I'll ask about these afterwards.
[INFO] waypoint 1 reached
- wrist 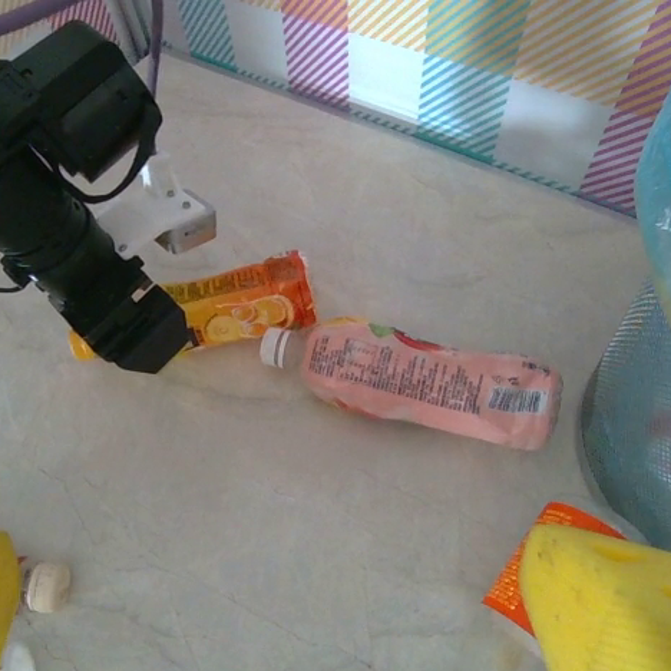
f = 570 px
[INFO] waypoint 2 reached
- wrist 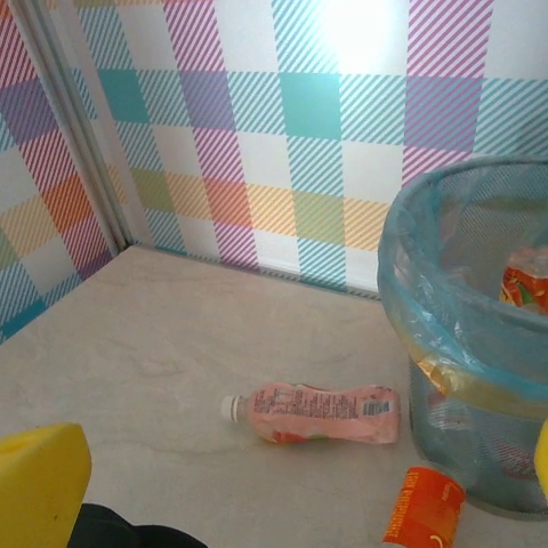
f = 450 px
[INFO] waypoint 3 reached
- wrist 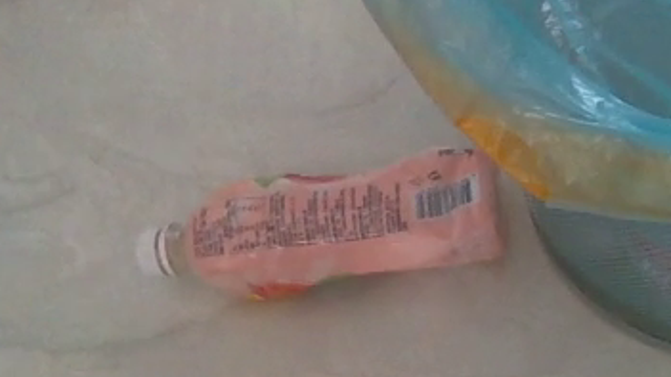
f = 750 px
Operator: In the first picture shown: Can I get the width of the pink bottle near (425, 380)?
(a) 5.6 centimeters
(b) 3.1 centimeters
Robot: (a)
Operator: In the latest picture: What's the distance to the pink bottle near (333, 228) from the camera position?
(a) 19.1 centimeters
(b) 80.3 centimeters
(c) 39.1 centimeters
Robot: (c)
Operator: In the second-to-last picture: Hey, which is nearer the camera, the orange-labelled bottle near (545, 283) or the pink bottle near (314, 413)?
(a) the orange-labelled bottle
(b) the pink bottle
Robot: (a)
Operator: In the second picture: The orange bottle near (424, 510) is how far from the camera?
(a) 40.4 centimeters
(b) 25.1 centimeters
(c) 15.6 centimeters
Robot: (a)
